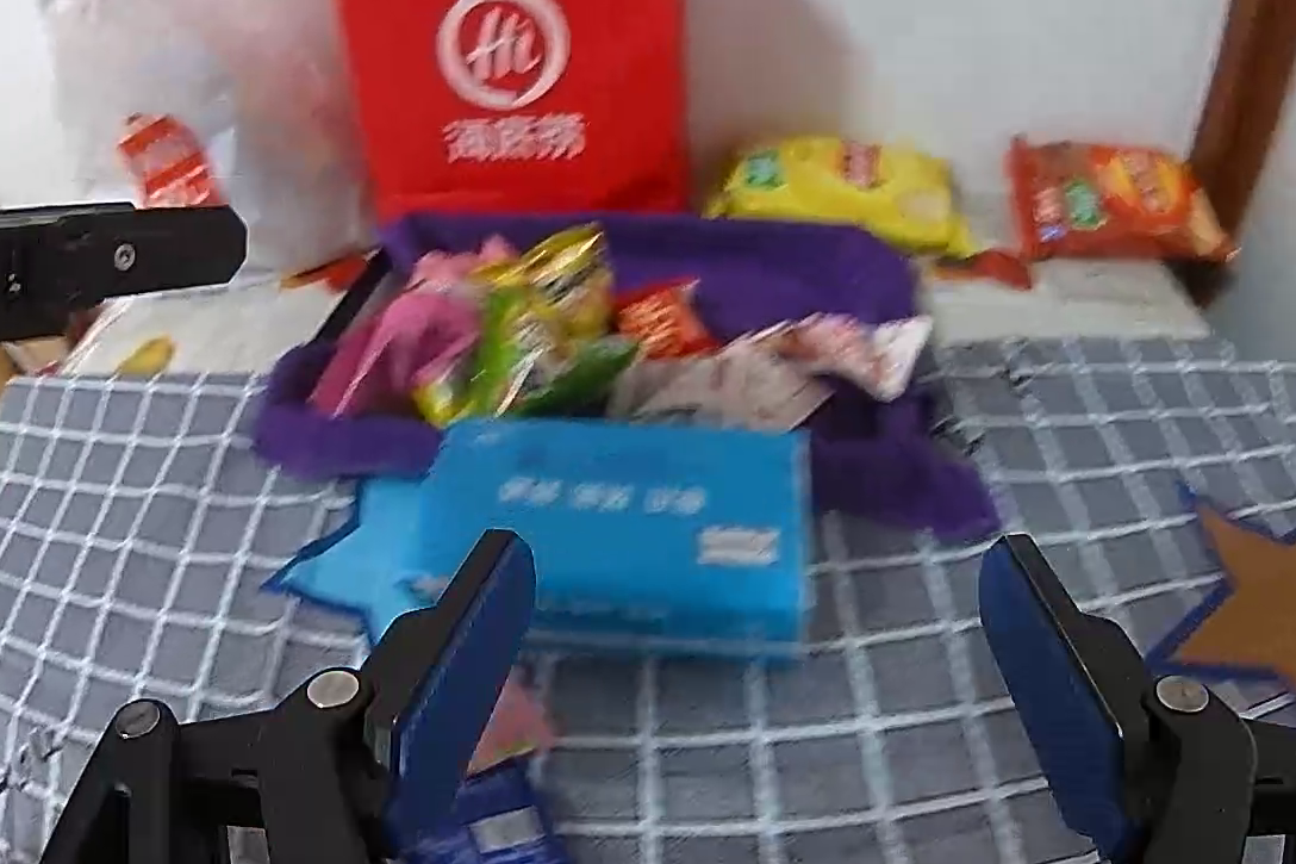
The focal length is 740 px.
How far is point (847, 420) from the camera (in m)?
0.38
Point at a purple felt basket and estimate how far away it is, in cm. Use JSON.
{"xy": [878, 462], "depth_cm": 32.4}
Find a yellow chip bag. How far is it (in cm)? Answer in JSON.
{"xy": [898, 193], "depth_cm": 51.8}
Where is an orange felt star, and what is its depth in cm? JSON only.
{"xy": [1289, 619], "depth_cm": 27.7}
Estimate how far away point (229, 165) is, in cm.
40.0
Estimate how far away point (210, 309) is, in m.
0.45
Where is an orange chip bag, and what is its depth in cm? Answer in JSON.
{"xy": [1084, 198], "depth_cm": 52.8}
